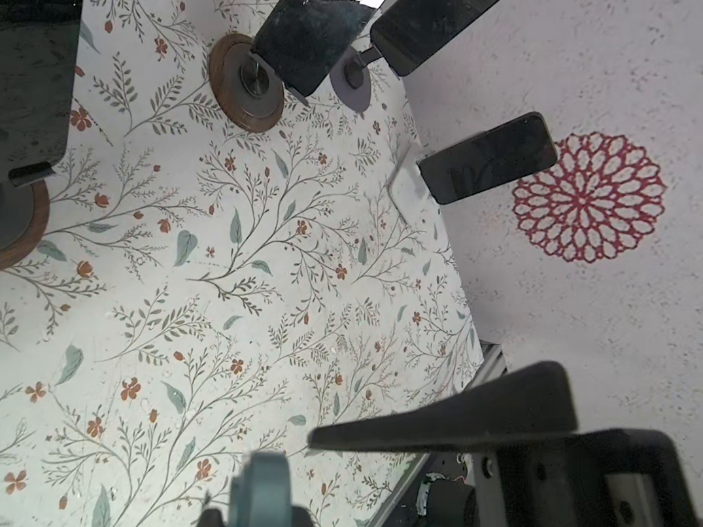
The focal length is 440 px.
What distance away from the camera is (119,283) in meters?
0.317

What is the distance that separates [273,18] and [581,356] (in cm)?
66.0

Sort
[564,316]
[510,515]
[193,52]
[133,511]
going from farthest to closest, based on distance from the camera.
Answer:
[564,316]
[193,52]
[133,511]
[510,515]

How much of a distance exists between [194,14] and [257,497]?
0.446 m

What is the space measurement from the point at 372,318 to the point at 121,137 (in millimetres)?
349

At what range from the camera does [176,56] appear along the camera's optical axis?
0.386 m

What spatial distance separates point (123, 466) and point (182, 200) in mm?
211

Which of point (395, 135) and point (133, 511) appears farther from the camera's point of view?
point (395, 135)

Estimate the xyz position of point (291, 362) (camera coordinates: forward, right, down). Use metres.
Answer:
(0.447, -0.066, 0.096)

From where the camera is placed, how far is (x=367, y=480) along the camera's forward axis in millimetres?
518

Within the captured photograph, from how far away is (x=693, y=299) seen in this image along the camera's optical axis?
66.6 cm

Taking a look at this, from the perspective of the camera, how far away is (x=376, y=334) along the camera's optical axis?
1.850 ft

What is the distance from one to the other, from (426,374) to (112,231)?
46.4cm

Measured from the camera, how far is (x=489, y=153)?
0.591 metres

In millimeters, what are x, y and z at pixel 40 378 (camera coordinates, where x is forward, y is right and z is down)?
(265, -215, 75)

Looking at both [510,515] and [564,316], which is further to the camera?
[564,316]

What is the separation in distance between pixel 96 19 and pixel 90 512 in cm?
36.0

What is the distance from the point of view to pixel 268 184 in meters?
0.453

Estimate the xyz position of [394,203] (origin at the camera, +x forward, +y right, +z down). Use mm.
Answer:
(630, 50, -76)

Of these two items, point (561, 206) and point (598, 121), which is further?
point (561, 206)

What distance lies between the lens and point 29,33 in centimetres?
16.4

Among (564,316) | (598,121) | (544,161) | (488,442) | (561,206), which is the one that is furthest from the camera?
(564,316)

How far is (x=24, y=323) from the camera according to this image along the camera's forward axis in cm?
26.1
